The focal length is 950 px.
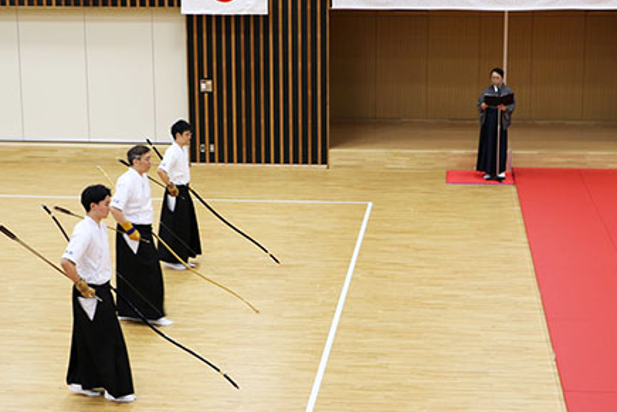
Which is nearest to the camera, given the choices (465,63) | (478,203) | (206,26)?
(478,203)

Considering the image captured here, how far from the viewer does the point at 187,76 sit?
48.6 ft

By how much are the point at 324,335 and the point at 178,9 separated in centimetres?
822

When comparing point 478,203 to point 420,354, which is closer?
point 420,354

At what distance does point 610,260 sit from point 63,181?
7.98 m

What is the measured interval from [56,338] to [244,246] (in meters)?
2.94

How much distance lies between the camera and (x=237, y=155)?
15.0 meters

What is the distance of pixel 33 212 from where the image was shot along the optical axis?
12.0m

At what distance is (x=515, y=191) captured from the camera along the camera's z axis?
42.5 ft

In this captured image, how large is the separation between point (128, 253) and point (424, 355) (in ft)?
8.69

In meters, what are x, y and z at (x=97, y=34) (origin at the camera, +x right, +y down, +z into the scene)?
(-3.31, -2.68, 15.07)

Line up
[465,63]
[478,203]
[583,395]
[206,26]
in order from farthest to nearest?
[465,63] > [206,26] > [478,203] > [583,395]

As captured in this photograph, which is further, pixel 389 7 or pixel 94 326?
pixel 389 7

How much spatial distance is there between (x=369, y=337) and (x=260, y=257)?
2490 mm

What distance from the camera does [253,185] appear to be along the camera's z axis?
1364cm

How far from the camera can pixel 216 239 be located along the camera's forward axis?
1083 centimetres

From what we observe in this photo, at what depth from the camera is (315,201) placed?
499 inches

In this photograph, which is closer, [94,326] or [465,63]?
[94,326]

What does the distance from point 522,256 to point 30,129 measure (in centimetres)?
887

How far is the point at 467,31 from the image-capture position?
17.4 m

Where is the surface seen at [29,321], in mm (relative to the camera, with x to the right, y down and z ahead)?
(-2436, 1009, 8400)

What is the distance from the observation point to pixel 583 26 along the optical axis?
17.0 m

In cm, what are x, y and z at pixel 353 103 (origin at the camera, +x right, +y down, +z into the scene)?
(86, -194, 1796)
